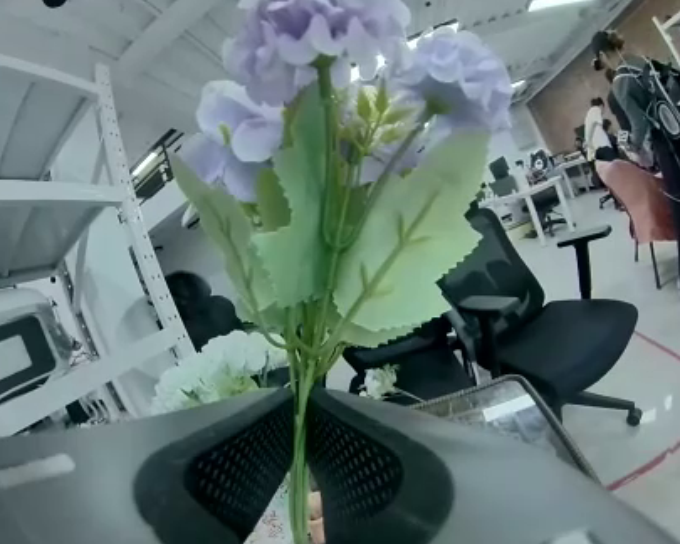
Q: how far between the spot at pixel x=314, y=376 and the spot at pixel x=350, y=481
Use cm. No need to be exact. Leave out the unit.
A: 4
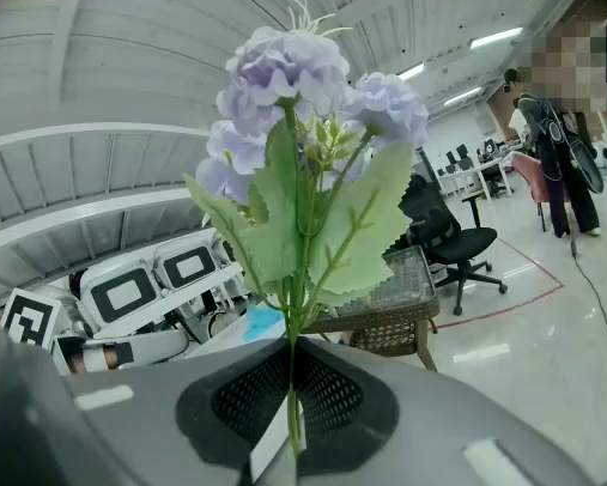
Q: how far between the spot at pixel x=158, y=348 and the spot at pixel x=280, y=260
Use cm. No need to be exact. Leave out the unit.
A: 17
